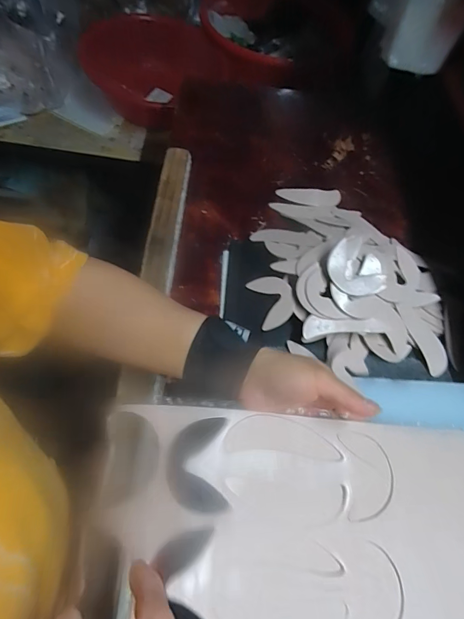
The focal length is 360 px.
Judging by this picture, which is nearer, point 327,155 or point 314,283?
point 314,283

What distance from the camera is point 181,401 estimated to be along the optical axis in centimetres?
29.1

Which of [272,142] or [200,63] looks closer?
[272,142]

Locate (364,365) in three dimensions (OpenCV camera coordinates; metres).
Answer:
(0.152, 0.065, 0.412)

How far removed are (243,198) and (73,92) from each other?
2.063 ft

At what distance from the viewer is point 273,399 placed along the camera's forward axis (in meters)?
0.29

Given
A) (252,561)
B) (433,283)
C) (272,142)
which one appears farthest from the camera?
(272,142)

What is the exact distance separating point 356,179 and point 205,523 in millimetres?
523

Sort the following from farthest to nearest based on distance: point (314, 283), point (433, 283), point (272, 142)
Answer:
1. point (272, 142)
2. point (433, 283)
3. point (314, 283)

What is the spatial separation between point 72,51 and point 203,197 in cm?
60.1

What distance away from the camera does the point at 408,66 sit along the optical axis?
0.52 meters

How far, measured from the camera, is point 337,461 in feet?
1.00

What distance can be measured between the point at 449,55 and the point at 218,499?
631mm

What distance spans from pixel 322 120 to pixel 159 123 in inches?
15.96

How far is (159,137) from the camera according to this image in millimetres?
875

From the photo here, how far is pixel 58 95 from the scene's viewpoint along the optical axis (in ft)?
2.81

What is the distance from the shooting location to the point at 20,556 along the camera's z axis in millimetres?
204

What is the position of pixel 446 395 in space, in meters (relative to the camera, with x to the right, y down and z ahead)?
(0.217, 0.087, 0.364)

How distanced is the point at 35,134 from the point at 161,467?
878 millimetres

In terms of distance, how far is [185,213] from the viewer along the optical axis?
50.3cm

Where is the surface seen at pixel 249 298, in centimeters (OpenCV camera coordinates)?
(2.1, -1.3, 43.8)

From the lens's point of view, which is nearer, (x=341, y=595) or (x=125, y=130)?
(x=341, y=595)

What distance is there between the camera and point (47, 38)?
0.79 metres
